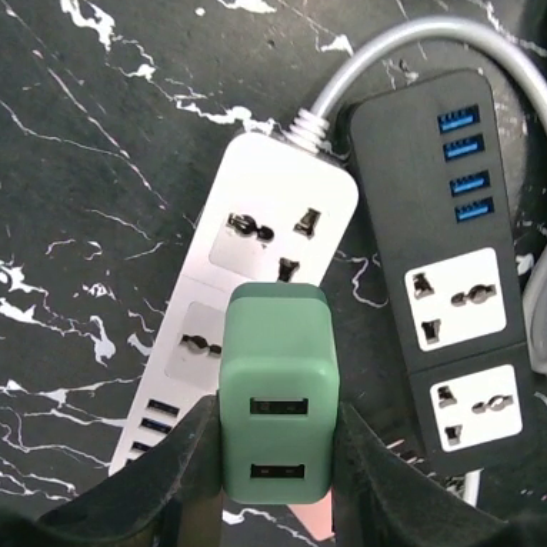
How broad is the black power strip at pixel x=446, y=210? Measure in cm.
4.8 centimeters
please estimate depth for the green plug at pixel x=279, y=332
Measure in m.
0.127 meters
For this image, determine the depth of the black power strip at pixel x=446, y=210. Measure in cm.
19.5 centimeters
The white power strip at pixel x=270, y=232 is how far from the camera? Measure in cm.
19.8 centimeters
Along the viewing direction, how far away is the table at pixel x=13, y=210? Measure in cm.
22.1 centimeters
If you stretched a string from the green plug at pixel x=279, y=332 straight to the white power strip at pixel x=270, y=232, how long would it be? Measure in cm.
8.0 centimeters
